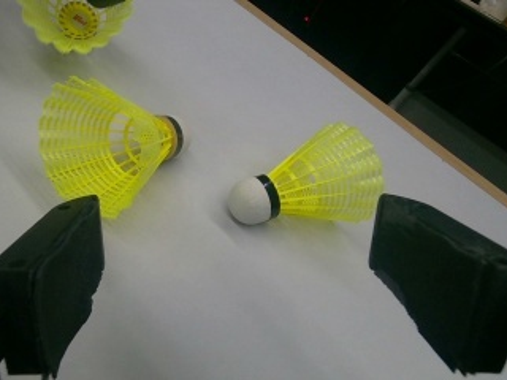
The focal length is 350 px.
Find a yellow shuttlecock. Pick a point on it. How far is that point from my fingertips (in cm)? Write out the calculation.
Where the fingertips would meet: pixel (234, 210), depth: about 11.2 cm
Yellow shuttlecock: pixel (75, 24), depth: about 22.0 cm
Ahead = object depth - fingertip depth = 22.0 - 11.2 = 10.8 cm
Right of the fingertips: about -9.3 cm
Down from the fingertips: about -11.3 cm
Distance = sqrt(ahead^2 + right^2 + down^2) = sqrt(10.8^2 + (-9.3)^2 + (-11.3)^2) = 18.2 cm
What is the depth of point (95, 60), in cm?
25.9
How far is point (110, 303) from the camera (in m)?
0.145
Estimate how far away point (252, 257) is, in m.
0.189
